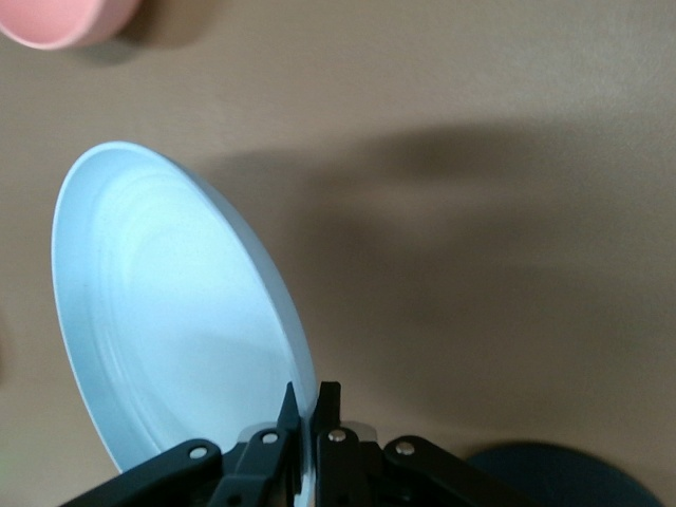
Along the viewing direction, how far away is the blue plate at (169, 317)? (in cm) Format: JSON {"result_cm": 21}
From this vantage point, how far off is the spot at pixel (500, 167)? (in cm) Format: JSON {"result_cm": 24}
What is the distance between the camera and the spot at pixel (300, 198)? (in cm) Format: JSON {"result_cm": 29}
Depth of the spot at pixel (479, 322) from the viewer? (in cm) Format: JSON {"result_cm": 27}
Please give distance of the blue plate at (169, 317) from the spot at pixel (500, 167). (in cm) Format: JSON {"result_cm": 20}
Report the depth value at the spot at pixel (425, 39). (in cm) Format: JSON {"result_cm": 23}
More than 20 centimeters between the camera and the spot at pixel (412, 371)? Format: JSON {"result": true}
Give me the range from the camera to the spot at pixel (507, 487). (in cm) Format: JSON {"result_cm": 9}
